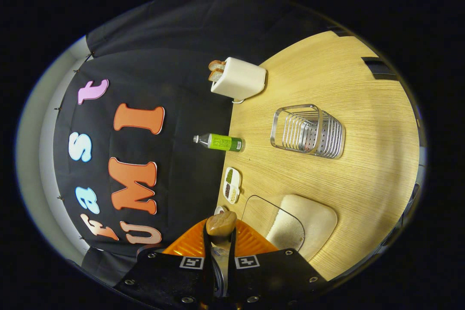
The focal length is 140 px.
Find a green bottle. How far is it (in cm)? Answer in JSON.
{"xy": [213, 141], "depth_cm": 52.3}
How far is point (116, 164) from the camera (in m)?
0.65
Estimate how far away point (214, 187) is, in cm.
85.7
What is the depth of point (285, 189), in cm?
31.9
